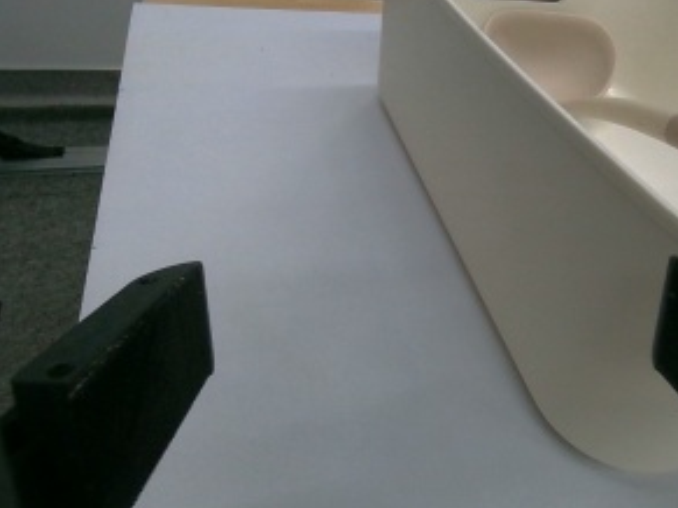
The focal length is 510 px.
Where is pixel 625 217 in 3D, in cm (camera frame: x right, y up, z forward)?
(6.4, 0.8, 10.8)

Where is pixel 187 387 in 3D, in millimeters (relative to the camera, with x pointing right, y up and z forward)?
(-26, -23, 89)

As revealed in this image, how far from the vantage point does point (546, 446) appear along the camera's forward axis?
0.525ft

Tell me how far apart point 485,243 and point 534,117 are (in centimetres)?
6.1

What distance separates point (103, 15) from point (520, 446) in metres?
1.465

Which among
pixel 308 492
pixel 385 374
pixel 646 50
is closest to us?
pixel 308 492

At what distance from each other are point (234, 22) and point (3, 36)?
4.053 feet

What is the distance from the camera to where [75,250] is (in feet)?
3.342

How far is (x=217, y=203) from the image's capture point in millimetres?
233

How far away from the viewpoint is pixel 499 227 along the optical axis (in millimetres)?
170

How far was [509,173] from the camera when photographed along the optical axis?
15.6 centimetres

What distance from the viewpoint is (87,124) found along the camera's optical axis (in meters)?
1.331

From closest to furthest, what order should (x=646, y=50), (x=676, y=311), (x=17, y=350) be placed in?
(x=676, y=311), (x=646, y=50), (x=17, y=350)

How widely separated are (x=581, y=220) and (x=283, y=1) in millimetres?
413

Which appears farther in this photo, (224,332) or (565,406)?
(224,332)

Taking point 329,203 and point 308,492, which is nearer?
point 308,492

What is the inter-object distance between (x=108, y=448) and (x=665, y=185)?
0.978ft

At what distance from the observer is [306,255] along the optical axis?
21.4 centimetres

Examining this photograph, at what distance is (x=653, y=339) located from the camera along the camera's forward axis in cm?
9.5

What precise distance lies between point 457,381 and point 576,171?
8.7cm

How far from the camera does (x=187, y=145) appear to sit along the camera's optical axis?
26.2 cm

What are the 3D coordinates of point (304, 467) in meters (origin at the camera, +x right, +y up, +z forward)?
(-0.010, -0.064, 0.153)

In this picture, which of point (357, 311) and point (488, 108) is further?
point (357, 311)
